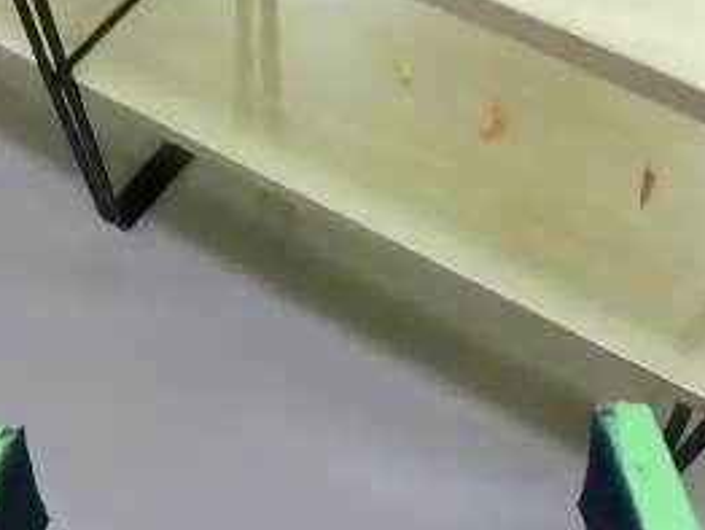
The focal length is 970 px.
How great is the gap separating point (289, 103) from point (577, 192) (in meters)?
0.161

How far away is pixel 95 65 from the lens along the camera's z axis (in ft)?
1.764

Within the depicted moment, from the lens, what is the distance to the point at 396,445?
59.2cm

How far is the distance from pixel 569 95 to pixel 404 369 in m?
0.204

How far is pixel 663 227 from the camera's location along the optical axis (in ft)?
1.557

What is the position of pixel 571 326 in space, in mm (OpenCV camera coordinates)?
(103, 30, 449)

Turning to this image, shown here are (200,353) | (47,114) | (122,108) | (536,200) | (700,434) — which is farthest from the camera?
(47,114)

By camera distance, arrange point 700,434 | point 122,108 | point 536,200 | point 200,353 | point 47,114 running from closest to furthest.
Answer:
point 700,434 < point 536,200 < point 122,108 < point 200,353 < point 47,114

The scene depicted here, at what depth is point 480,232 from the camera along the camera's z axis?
47.6 centimetres

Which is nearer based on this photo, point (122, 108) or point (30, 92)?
point (122, 108)

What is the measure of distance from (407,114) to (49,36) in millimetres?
200

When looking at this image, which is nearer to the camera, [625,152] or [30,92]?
[625,152]

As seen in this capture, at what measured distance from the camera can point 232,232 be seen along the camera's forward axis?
0.668 m

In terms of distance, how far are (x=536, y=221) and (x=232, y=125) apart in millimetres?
168

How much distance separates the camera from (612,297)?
0.456 meters

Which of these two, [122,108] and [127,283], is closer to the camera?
[122,108]

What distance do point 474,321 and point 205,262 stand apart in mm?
185

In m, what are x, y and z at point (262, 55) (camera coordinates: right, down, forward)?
(-0.050, -0.118, 0.537)

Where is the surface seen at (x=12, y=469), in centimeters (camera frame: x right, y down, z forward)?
(-4.5, 2.8, 12.4)

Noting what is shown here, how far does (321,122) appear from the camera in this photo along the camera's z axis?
51.2 centimetres

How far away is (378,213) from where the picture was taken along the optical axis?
48.3 centimetres

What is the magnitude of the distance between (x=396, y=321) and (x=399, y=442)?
8.2cm

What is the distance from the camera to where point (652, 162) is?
49.3 cm
